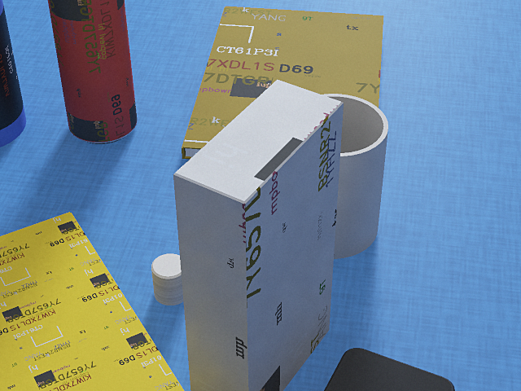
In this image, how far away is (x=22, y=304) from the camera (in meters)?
0.591

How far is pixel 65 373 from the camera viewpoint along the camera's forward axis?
0.550 m

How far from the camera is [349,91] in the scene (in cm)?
76.9

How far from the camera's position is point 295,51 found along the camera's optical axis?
0.814m

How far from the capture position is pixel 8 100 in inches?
28.33

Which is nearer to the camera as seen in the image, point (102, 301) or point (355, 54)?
point (102, 301)

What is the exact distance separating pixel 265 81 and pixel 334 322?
25.5 cm

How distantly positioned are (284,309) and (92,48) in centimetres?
26.7

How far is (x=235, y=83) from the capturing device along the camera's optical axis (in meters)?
0.779

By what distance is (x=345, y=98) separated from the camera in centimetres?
63.2

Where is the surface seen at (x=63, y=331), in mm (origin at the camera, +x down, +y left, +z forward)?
(81, 117, 574)

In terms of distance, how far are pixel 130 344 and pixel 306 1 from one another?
447 mm

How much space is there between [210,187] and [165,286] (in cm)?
18.0

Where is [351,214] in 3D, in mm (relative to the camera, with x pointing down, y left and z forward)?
(12, -58, 617)

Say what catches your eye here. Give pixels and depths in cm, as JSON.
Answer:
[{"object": "box", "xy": [260, 240], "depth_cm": 45.1}]

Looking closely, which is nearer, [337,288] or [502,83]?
[337,288]

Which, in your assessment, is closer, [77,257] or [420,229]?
[77,257]

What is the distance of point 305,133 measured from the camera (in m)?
0.461
